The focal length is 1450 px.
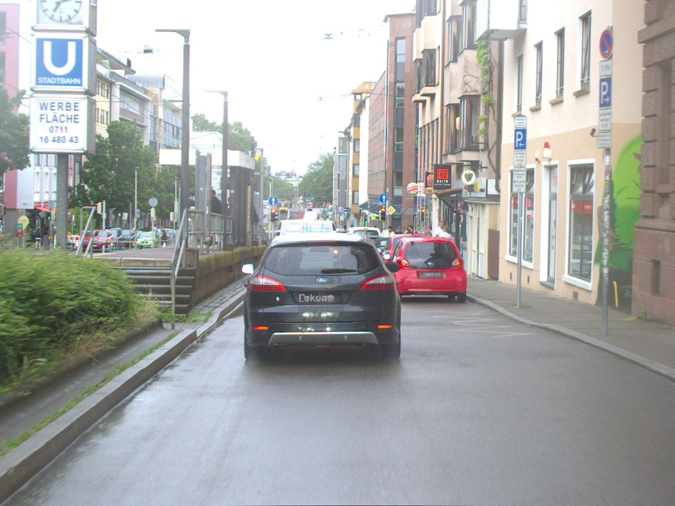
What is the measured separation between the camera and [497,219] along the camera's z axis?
47160 millimetres

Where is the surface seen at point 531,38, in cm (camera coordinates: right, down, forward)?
(534, -588, 3970)

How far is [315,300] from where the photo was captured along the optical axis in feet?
51.0

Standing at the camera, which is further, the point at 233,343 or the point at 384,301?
the point at 233,343

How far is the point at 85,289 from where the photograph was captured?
14.2m

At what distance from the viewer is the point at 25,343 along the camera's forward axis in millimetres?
11511

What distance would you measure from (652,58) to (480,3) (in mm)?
21622

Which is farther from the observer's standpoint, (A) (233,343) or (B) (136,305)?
(A) (233,343)

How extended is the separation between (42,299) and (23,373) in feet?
2.16

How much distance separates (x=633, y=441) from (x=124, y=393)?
4.35 meters

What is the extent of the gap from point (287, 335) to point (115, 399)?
3.84 m

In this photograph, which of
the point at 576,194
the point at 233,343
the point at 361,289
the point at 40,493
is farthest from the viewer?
the point at 576,194

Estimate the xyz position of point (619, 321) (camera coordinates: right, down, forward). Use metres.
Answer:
(4.56, 1.10, 23.32)

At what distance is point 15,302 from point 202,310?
1296cm

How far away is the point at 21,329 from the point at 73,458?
1768 millimetres

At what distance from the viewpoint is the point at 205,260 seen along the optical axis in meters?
25.6

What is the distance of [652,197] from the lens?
89.3 feet

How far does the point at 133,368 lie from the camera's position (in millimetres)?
14062

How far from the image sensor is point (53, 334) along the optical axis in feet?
43.3

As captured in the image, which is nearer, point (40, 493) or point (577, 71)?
point (40, 493)

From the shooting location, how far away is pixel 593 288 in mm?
29596

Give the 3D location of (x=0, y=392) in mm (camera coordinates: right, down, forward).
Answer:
(-2523, 1039, 10843)

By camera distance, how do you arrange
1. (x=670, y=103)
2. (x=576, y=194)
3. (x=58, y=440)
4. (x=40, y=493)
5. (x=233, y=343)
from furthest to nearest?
1. (x=576, y=194)
2. (x=670, y=103)
3. (x=233, y=343)
4. (x=58, y=440)
5. (x=40, y=493)
